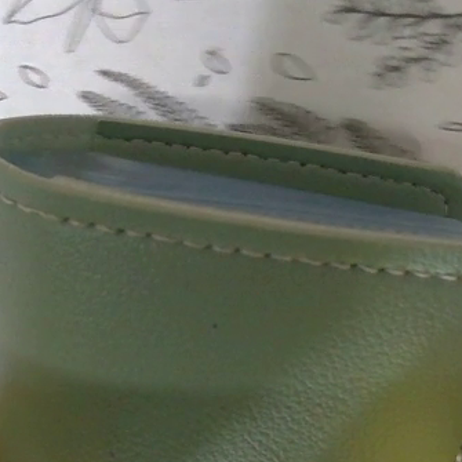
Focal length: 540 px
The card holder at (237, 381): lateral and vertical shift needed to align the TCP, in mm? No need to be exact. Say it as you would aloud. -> Right three millimetres and up thirty-one millimetres
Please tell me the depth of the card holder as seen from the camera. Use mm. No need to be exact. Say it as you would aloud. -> Sixty millimetres
